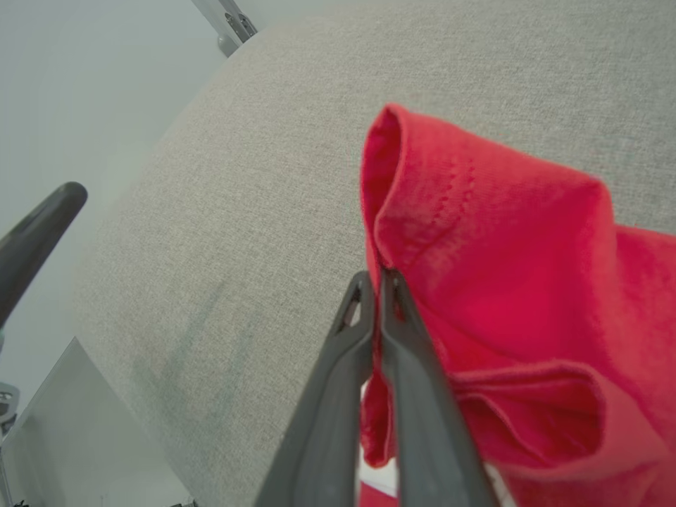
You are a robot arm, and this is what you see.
true distance point (602, 111) to point (146, 365) - 0.364 meters
point (89, 270) camera distance - 0.413 meters
measured depth of point (527, 27) - 0.239 meters
distance from camera to point (487, 67) - 0.236 meters
excess range of point (146, 365) relative to point (287, 366) - 0.081 meters
distance point (89, 270) to point (288, 270) - 0.306 meters
point (288, 270) depth from viewpoint - 0.239 meters
point (602, 111) distance from lens - 0.179 meters
